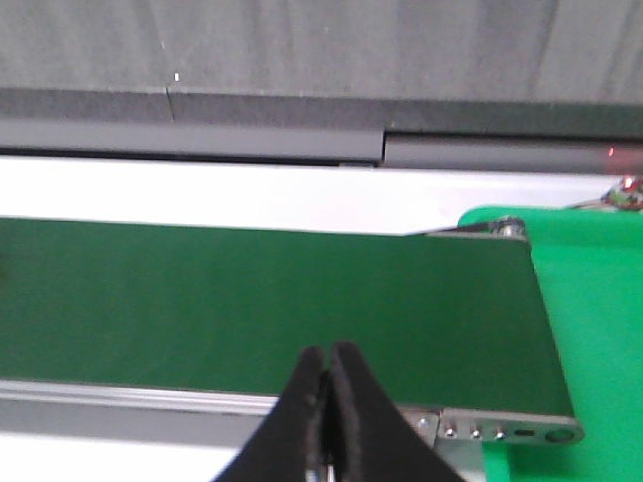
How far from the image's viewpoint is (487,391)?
0.331 m

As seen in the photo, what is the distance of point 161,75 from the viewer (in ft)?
1.886

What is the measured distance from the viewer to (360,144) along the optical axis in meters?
0.595

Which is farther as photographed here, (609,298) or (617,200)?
(617,200)

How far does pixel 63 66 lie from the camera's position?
0.586 m

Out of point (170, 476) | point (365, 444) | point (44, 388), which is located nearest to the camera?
point (365, 444)

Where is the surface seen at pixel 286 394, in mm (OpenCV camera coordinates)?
(-6, 25, 92)

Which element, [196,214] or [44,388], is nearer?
[44,388]

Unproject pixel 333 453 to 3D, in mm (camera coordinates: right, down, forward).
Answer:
(2, 36, 93)

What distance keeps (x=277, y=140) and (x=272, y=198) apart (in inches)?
2.82

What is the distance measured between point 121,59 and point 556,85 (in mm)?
453

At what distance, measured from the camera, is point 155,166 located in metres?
0.613

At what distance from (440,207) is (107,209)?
1.103 ft

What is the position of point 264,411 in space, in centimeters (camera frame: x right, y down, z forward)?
(-3.5, 10.4, 33.9)

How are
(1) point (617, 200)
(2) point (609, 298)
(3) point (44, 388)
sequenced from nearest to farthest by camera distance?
1. (3) point (44, 388)
2. (2) point (609, 298)
3. (1) point (617, 200)

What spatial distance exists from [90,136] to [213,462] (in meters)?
0.399

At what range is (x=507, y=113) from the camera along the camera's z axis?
1.771 ft

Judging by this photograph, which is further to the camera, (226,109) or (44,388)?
(226,109)

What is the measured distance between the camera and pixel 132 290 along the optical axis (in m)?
0.395

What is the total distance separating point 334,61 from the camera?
23.53 inches

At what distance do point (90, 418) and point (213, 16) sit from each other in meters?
0.494

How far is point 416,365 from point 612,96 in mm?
363

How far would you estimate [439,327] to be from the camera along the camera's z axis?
36.7 cm
